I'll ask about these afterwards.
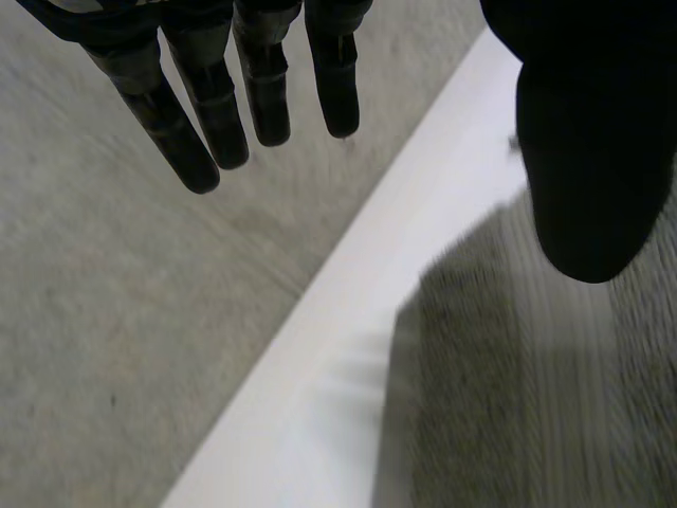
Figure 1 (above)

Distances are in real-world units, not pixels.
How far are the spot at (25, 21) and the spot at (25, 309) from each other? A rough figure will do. about 296 millimetres
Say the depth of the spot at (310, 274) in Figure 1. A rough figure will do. about 532 millimetres
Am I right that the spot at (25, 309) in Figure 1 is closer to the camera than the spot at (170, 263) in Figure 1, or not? yes
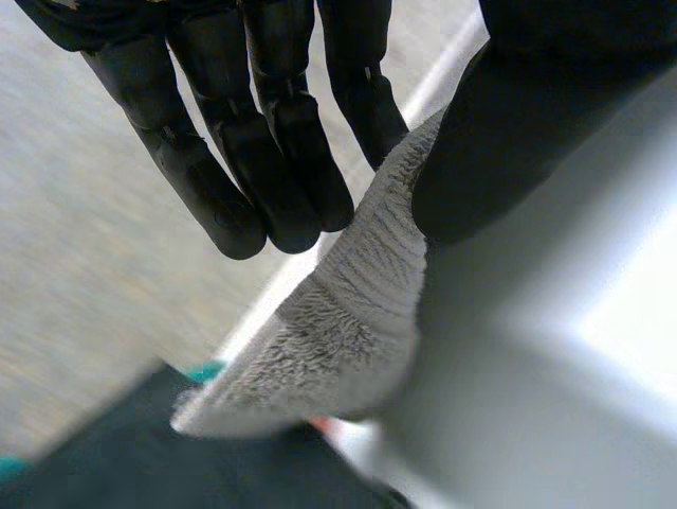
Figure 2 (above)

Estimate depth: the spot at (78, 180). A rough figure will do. about 501 millimetres
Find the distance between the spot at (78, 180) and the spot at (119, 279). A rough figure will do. about 130 millimetres
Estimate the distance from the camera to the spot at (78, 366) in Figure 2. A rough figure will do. about 526 millimetres
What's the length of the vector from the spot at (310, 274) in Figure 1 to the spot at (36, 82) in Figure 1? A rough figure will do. about 356 millimetres
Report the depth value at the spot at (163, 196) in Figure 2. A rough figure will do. about 547 millimetres
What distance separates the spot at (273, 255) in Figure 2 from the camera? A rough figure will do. about 621 millimetres
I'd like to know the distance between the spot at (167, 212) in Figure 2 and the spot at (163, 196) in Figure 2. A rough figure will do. about 23 millimetres
